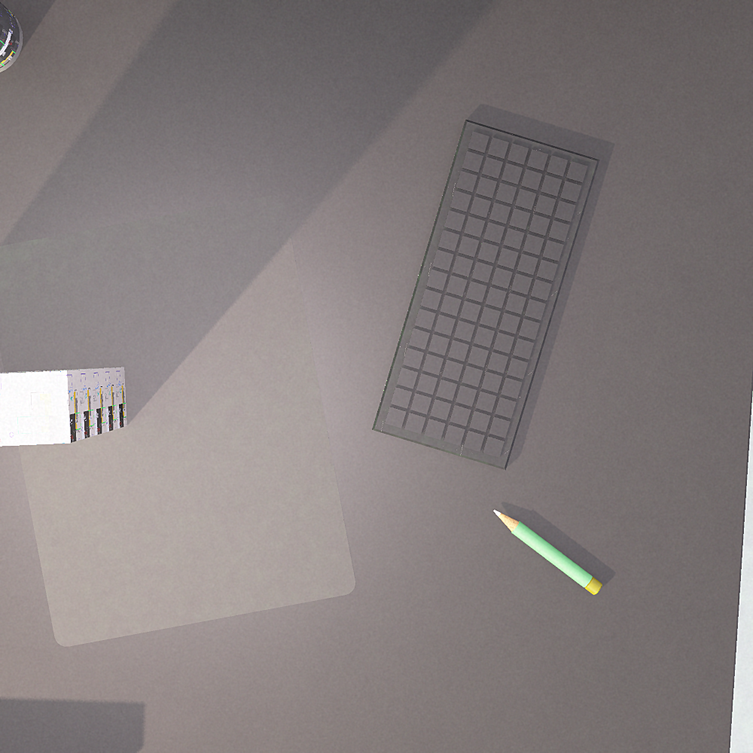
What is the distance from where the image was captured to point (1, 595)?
167.6 centimetres

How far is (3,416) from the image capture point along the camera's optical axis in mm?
1361

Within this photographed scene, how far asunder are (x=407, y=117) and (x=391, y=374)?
0.241m

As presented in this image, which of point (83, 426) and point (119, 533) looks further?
point (119, 533)

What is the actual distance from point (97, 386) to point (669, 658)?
59.5cm

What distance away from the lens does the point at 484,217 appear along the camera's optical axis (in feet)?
5.437

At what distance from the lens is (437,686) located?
5.503 feet

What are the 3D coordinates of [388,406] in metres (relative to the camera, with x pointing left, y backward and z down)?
(-0.011, -1.660, 0.028)

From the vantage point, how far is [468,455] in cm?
166.0

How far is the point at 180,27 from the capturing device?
65.70 inches

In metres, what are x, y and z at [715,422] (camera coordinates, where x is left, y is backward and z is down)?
(-0.318, -1.674, 0.043)

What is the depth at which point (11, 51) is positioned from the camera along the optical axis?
5.379 ft

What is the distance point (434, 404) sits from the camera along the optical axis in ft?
5.435

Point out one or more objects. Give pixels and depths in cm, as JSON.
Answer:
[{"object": "marker", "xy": [551, 554], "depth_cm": 166.2}]

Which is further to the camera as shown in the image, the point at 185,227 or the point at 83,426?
the point at 185,227

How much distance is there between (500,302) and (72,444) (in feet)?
1.381

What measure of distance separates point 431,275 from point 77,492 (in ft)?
1.277
